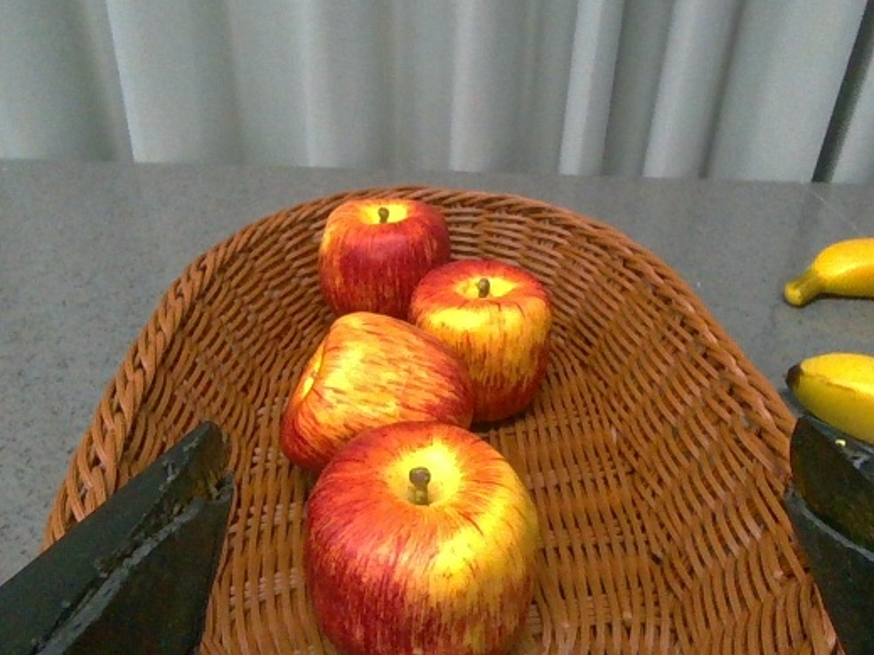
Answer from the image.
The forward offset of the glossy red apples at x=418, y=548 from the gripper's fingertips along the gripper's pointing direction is 4.0 cm.
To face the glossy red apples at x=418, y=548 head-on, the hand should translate 1.3 cm to the left and 7.7 cm down.
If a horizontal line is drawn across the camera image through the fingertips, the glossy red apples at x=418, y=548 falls below it.
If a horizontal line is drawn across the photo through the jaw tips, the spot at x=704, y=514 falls below it.
